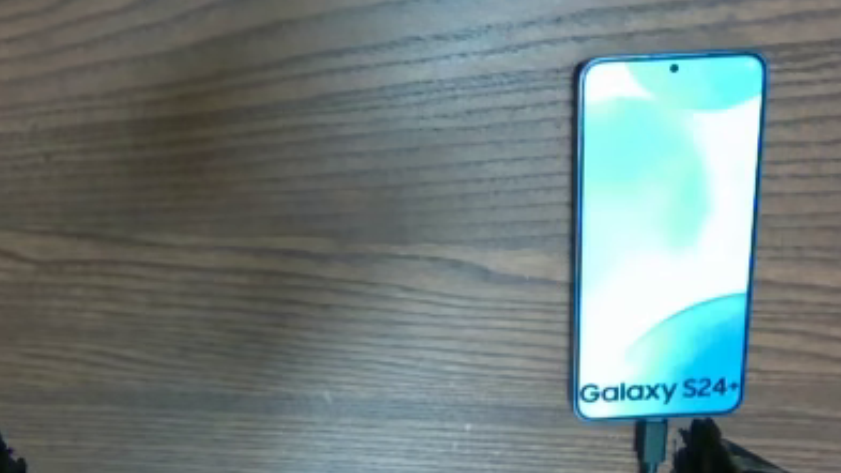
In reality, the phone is 0.075 m wide.
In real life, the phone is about 0.155 m long.
